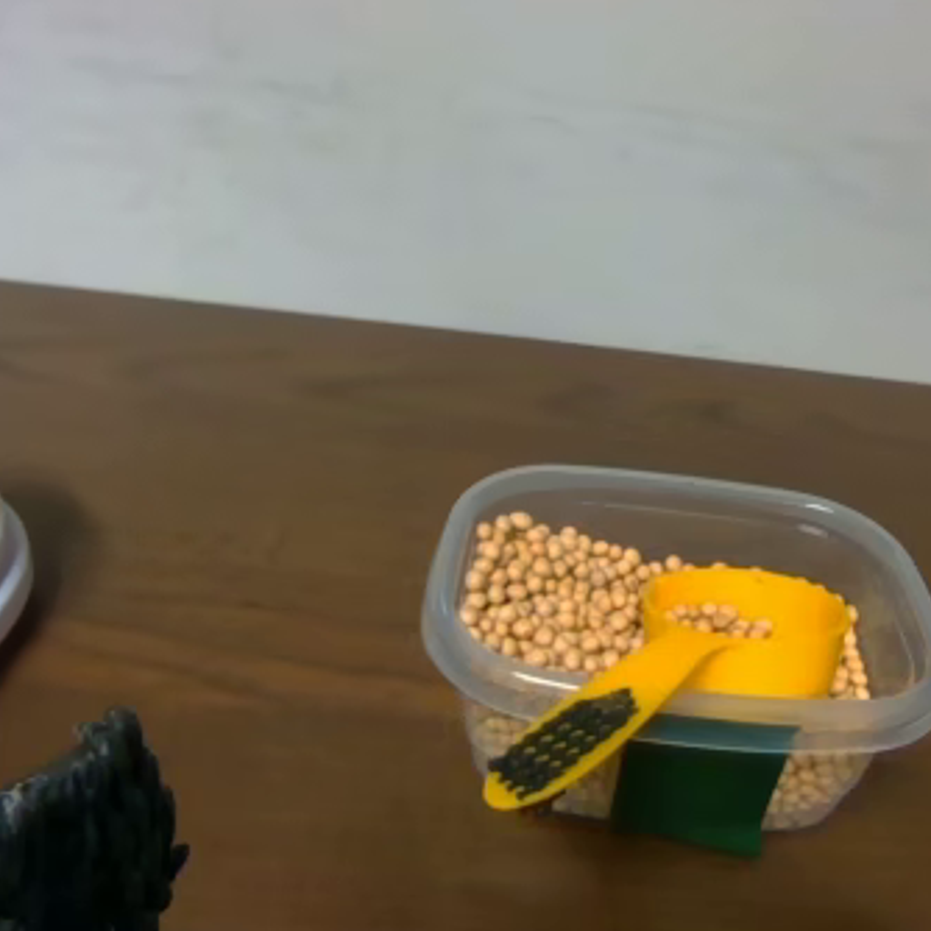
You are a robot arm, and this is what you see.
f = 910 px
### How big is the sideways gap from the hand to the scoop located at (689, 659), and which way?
right: 25 millimetres

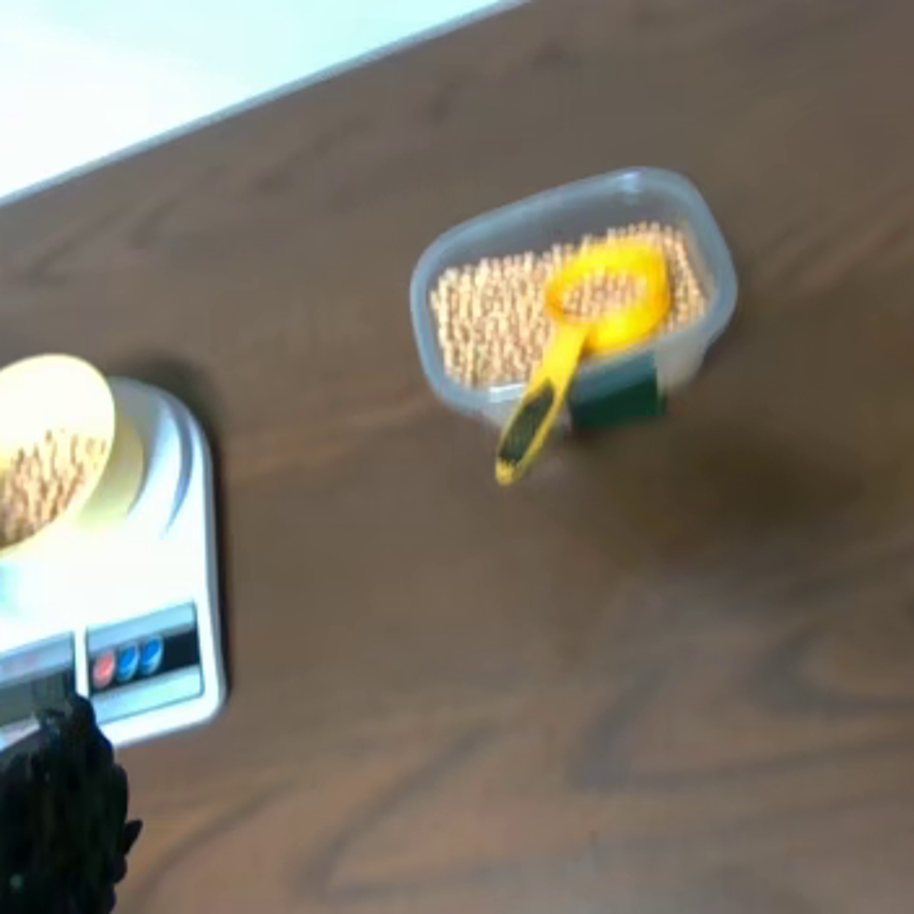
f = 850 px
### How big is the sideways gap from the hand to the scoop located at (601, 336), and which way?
right: 40 millimetres

